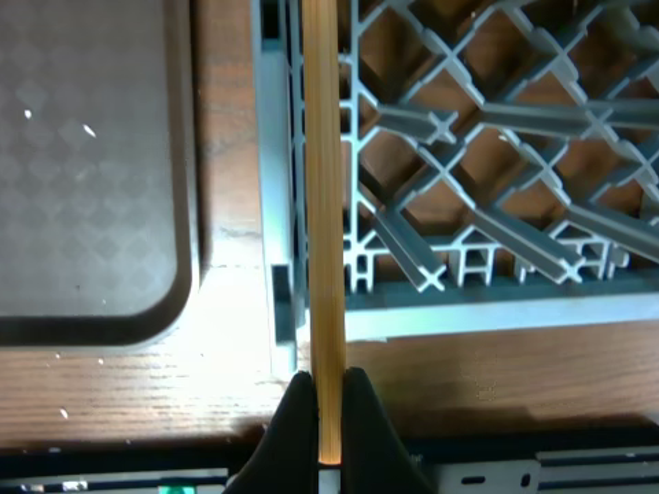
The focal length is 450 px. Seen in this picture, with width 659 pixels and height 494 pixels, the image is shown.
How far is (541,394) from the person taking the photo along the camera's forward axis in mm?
303

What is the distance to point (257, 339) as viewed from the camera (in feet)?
0.878

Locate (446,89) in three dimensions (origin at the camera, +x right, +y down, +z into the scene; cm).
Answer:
(6.0, -8.0, 22.9)

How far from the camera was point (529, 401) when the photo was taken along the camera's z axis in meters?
0.304

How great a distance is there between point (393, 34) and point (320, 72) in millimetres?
159

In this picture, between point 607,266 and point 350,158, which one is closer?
point 350,158

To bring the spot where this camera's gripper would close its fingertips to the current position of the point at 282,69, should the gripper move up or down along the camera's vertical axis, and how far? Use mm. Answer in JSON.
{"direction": "up", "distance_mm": 86}

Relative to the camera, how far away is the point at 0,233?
0.750ft

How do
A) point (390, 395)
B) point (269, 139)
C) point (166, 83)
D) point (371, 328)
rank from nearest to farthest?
point (269, 139), point (166, 83), point (371, 328), point (390, 395)

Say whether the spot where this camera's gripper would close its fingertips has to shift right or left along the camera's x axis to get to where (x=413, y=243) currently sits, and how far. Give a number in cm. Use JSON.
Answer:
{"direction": "right", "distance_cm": 4.2}

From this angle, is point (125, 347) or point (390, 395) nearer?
point (125, 347)

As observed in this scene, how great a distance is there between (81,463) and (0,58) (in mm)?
237

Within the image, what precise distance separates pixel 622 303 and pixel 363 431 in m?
0.243

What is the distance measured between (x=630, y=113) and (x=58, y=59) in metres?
0.264

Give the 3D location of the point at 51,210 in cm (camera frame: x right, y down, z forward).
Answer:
(-14.5, -1.9, 22.7)

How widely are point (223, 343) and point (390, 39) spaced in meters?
0.192

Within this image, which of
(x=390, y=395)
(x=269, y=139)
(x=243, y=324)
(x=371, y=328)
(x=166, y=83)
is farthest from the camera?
(x=390, y=395)

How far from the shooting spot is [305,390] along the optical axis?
8.1cm

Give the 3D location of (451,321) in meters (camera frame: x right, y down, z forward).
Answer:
(0.066, 0.041, 0.243)

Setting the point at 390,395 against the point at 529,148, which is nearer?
the point at 529,148

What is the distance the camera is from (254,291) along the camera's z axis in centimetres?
25.7

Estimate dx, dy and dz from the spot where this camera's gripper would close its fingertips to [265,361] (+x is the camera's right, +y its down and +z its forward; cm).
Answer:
(-3.7, 3.6, 17.8)

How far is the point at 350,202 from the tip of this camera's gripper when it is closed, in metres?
0.147

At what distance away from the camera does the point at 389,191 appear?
9.66 inches

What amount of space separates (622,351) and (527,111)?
19.1 cm

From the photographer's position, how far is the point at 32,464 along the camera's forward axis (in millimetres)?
272

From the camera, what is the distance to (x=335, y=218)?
87 mm
